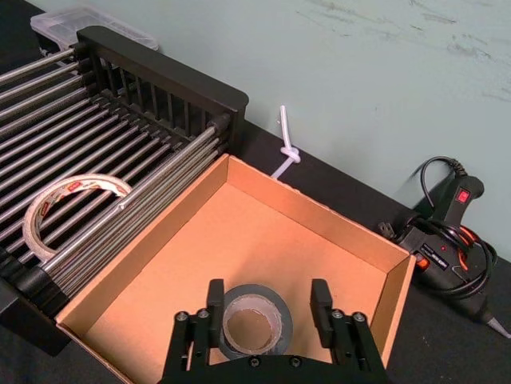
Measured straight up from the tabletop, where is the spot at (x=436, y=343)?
Around 0.0 cm.

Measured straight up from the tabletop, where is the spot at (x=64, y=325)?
Around 3.4 cm.

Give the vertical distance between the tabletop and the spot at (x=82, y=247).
Around 7.3 cm.

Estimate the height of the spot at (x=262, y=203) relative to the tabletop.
Around 0.0 cm.

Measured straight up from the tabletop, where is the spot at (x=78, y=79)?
Around 4.3 cm.

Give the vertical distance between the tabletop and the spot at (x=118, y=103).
Around 1.8 cm.

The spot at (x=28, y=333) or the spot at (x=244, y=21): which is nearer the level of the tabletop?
The spot at (x=28, y=333).

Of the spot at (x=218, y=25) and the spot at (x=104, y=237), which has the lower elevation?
The spot at (x=104, y=237).

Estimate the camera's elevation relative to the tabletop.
Around 26.0 cm.

